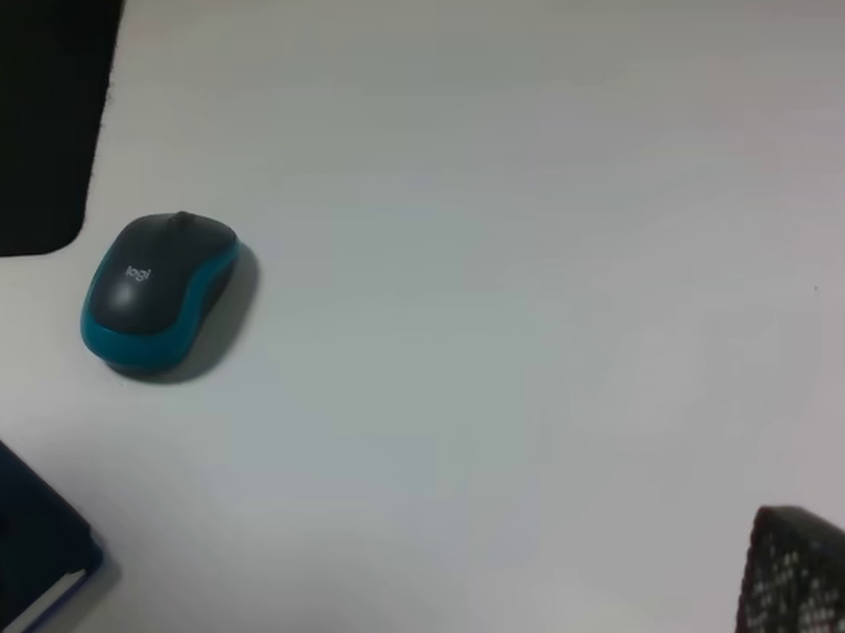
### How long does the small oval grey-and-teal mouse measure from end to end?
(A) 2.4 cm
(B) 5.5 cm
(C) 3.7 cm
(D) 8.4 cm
D

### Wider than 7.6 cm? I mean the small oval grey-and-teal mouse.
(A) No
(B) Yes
A

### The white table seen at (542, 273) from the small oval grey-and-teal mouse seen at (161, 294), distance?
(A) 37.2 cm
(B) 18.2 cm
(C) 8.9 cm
B

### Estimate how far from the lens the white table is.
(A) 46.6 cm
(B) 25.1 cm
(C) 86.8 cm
A

